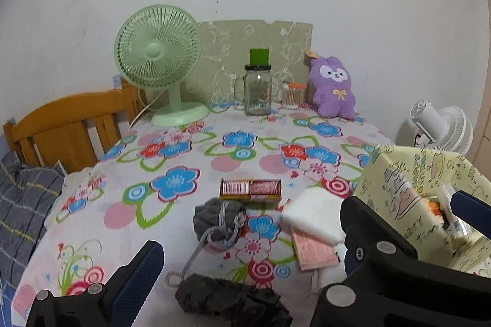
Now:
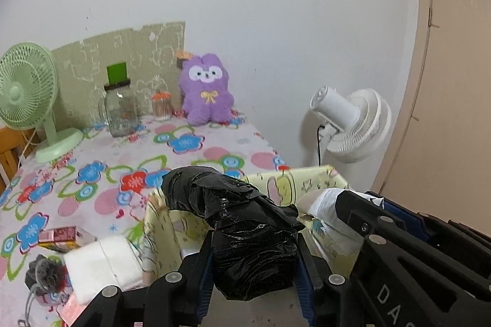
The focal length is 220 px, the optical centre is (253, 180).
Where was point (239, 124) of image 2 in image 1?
[362, 122]
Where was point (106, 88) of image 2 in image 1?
[247, 67]
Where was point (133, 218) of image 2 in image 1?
[309, 179]
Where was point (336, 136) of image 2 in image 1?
[429, 146]
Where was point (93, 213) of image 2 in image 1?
[261, 171]
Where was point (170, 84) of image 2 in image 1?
[296, 78]
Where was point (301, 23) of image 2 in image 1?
[403, 41]
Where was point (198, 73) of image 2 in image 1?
[329, 72]
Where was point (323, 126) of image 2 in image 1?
[420, 135]
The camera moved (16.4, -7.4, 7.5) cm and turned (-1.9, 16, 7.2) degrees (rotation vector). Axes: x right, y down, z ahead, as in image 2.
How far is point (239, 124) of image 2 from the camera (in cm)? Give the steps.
Match in image 1: (362, 122)
Lens distortion: too large to triangulate
Estimated depth ≈ 55.8 cm
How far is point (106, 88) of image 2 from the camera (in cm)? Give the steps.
Match in image 1: (247, 67)
Lens distortion: too large to triangulate
Estimated depth ≈ 40.5 cm
